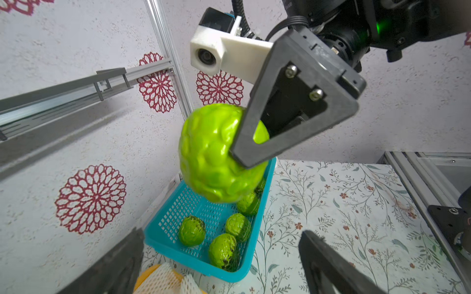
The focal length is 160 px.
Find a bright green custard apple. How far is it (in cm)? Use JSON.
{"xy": [216, 153], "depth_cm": 9.7}
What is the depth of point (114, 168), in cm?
48.4
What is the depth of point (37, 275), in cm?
34.2
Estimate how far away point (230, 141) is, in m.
0.098
